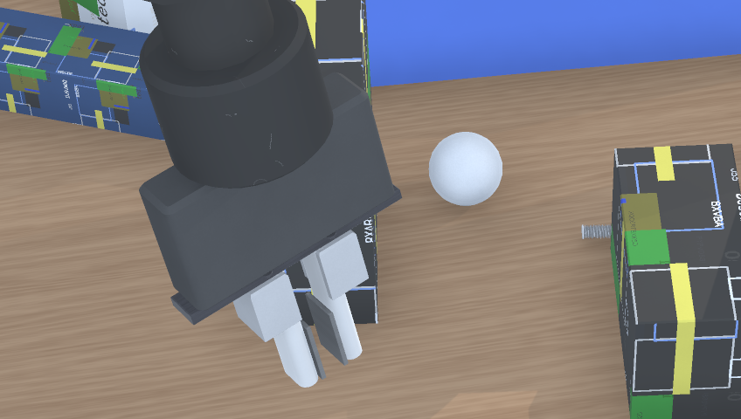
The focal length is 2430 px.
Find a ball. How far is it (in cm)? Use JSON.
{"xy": [465, 168], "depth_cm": 128.6}
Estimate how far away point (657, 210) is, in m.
1.20
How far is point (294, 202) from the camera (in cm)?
104.2
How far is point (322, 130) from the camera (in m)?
1.01
